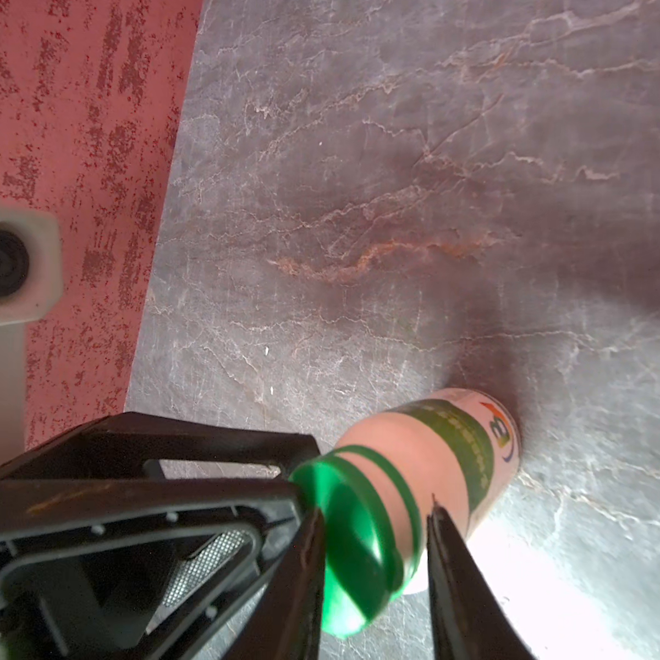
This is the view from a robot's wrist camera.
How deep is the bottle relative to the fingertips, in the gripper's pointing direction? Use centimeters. Estimated 2.2 cm.
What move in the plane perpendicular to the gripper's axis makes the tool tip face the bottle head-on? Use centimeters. 2.1 cm to the right and 0.4 cm up.
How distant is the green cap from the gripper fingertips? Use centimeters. Estimated at 0.9 cm.
